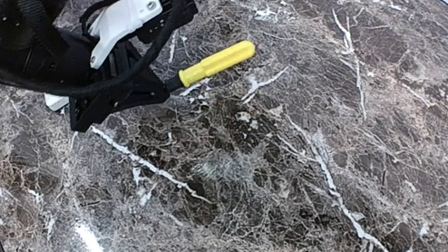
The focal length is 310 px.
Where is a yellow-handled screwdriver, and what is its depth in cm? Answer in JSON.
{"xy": [228, 58], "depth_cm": 29.8}
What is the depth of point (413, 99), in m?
0.299
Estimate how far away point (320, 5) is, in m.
0.368
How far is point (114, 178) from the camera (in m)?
0.332
